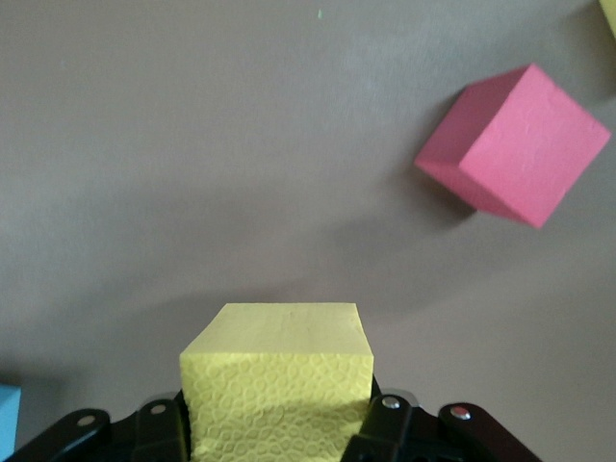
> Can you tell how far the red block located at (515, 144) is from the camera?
About 18.7cm
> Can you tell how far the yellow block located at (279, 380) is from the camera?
About 11.3cm
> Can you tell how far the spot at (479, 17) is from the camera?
About 22.6cm
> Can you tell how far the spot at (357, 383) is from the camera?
About 11.5cm
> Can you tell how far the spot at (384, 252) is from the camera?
About 25.0cm
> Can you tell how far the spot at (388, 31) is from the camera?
About 22.2cm
